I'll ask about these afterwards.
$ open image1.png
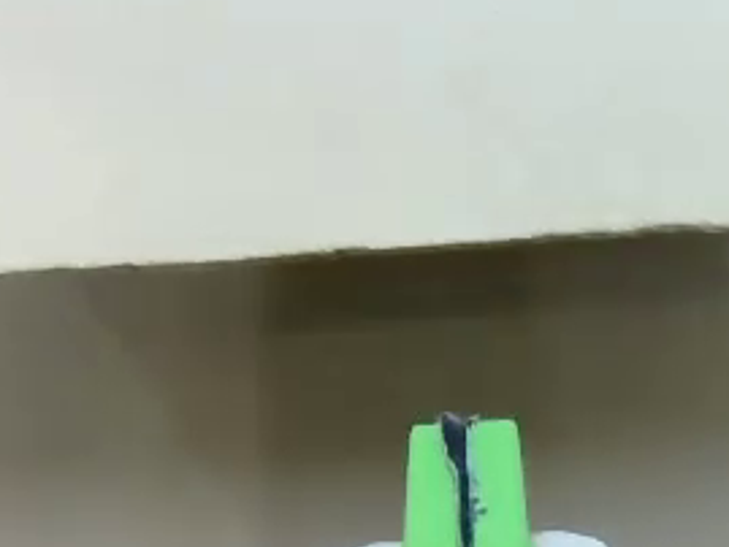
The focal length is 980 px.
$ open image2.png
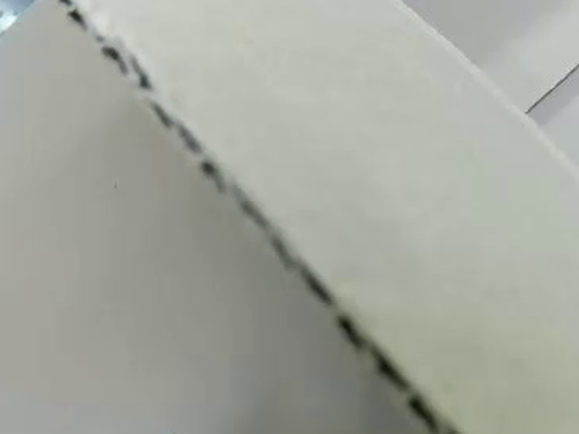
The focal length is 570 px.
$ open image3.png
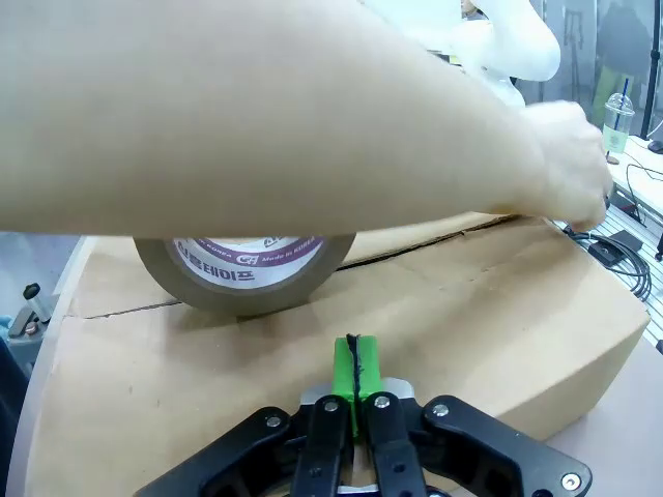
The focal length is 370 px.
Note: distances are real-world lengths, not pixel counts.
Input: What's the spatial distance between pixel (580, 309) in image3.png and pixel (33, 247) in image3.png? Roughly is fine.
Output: about 3.09 m
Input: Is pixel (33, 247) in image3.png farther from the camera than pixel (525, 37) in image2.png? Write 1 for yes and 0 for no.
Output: 1
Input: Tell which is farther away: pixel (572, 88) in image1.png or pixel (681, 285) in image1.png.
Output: pixel (681, 285) in image1.png
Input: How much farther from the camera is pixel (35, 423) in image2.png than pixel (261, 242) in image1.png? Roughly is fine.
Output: 0.06 m
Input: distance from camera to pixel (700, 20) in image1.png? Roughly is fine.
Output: about 0.26 m
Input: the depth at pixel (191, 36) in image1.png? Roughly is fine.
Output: about 0.26 m
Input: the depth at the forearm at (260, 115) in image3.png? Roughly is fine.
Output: about 0.09 m
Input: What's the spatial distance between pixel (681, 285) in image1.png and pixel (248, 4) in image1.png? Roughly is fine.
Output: about 0.18 m
